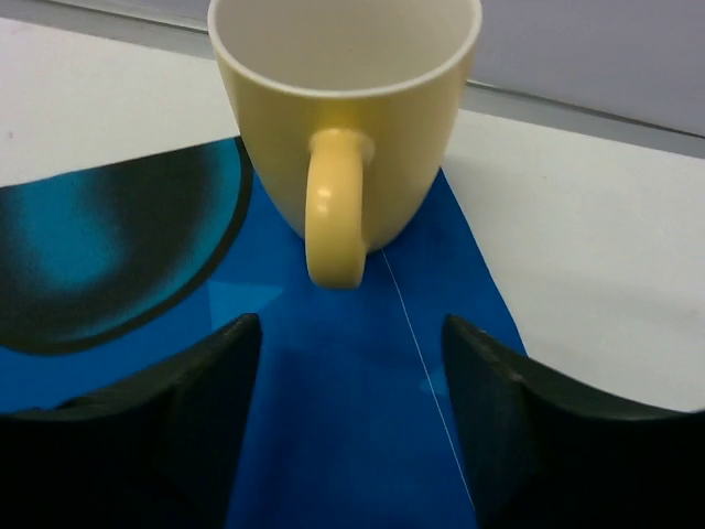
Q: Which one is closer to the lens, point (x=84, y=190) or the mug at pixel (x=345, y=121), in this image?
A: The mug at pixel (x=345, y=121)
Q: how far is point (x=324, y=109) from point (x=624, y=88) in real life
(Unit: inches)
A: 8.8in
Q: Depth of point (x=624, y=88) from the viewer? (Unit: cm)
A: 24.9cm
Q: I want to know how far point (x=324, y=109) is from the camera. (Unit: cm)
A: 11.2cm
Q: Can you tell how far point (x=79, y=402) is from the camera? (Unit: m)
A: 0.075m
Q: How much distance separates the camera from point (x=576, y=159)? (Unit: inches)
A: 9.2in
